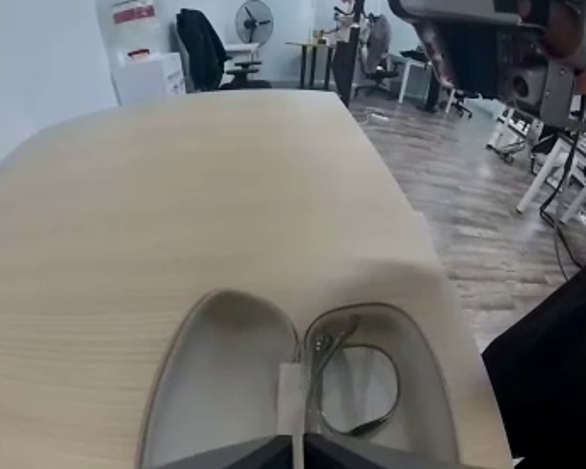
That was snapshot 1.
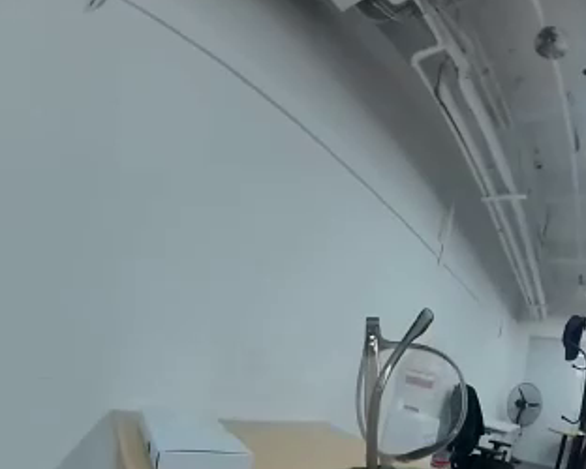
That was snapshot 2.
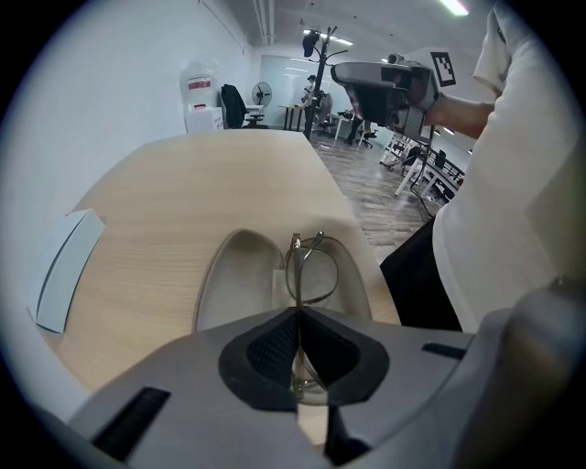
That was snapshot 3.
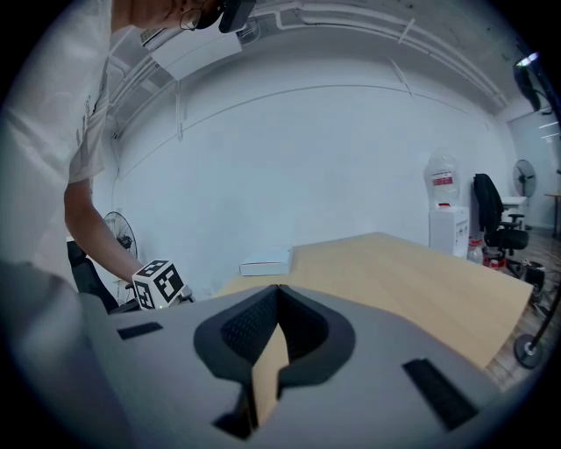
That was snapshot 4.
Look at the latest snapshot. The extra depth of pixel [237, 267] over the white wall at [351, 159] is 17.9cm.
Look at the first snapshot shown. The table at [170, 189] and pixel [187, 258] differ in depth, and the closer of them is pixel [187, 258].
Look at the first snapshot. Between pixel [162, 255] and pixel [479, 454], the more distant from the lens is pixel [162, 255].
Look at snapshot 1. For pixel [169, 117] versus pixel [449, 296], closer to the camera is pixel [449, 296].
